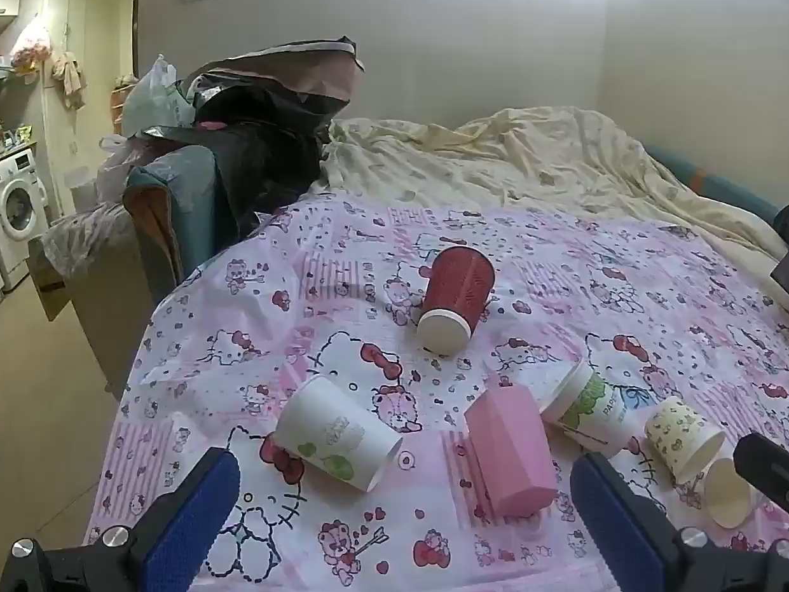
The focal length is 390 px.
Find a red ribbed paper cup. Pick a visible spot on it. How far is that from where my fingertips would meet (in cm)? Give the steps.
Where the fingertips would meet: pixel (403, 442), depth ≈ 13.1 cm
Red ribbed paper cup: pixel (456, 300), depth ≈ 43.4 cm
Forward = object depth - fingertip depth = 43.4 - 13.1 = 30.3 cm
Right of the fingertips ≈ 5.9 cm
Down from the fingertips ≈ -7.9 cm
Total distance = √(forward² + right² + down²) = √(30.3² + 5.9² + (-7.9)²) = 31.9 cm
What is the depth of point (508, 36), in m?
1.26
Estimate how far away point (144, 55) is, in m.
1.01
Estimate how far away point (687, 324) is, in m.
0.51
